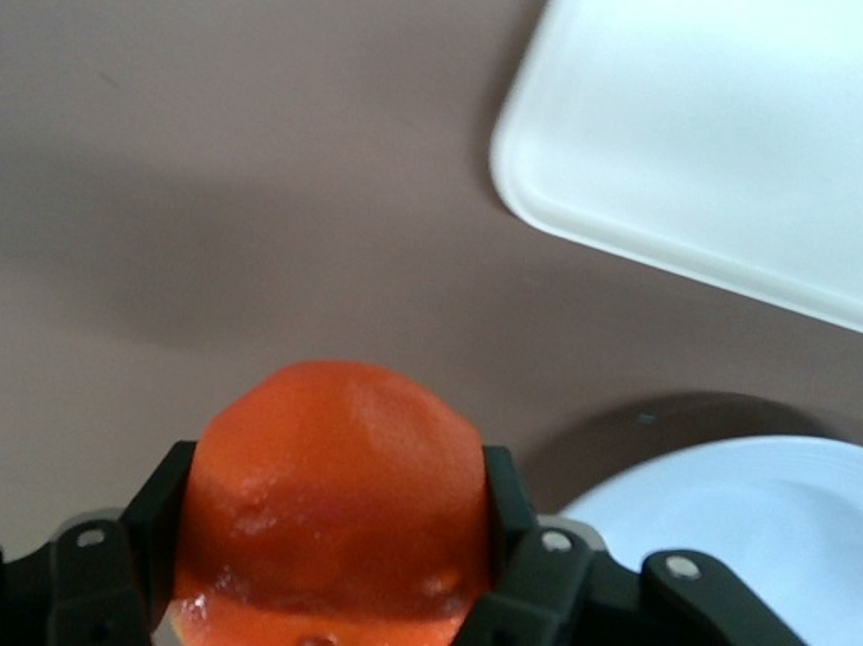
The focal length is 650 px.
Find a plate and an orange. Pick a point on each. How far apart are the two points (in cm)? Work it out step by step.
Plate: pixel (756, 529), depth ≈ 32.9 cm
Orange: pixel (333, 487), depth ≈ 11.8 cm
Difference in the image plane ≈ 22.2 cm
Depth difference = 32.9 - 11.8 = 21.1 cm
Distance = √(difference in the image plane² + depth difference²) = √(22.2² + 21.1²) = 30.6 cm
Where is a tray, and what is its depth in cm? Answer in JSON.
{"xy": [730, 93], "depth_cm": 24.4}
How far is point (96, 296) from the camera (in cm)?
28.5
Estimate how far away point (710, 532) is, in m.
0.327
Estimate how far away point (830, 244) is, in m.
0.271
